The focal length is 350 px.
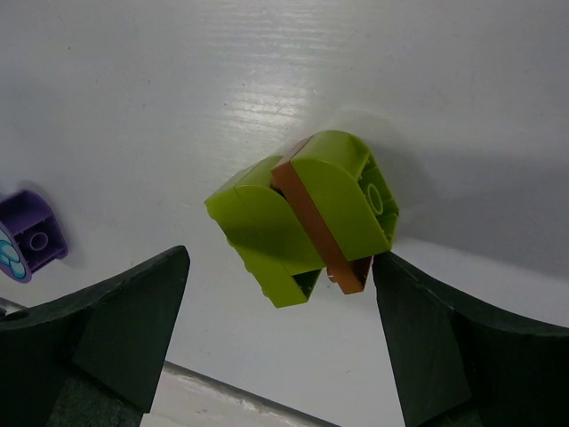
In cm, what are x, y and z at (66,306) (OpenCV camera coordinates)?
(-5.4, 2.3, 8.3)

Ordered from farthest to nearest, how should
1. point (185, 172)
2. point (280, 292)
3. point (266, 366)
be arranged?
point (266, 366) → point (185, 172) → point (280, 292)

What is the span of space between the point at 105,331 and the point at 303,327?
5.92 inches

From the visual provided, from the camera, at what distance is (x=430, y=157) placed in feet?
0.46

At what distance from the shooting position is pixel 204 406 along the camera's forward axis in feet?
1.03

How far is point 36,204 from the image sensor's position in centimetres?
24.7

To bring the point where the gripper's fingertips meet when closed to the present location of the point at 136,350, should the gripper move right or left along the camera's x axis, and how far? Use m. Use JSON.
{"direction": "left", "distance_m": 0.040}

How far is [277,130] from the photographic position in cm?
15.8

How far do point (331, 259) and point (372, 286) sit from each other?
54 millimetres

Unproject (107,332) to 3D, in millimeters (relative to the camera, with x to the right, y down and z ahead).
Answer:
(-46, 30, 87)

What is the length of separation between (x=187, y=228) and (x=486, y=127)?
16.4 centimetres

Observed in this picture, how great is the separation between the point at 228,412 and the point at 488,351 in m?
0.30

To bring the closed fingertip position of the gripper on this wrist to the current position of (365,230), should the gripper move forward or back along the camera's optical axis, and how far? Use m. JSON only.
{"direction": "back", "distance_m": 0.019}

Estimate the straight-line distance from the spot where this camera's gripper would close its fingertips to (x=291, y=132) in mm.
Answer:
54

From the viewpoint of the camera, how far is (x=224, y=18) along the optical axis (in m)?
0.14

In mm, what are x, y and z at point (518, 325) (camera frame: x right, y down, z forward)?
(45, 23, 69)

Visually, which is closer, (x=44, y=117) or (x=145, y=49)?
(x=145, y=49)

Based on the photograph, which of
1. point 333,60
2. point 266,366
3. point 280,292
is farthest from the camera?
point 266,366

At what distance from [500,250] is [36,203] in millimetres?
290

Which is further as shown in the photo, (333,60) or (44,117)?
(44,117)

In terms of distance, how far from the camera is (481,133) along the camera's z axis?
130 millimetres

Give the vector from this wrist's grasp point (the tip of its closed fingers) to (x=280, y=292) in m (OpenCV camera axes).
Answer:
(0.000, 0.019, 0.011)

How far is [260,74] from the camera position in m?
0.15

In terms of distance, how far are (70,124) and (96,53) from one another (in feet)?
0.17

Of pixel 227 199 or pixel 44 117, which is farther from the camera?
pixel 44 117

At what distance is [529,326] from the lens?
68mm

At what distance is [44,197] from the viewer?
24.7 cm
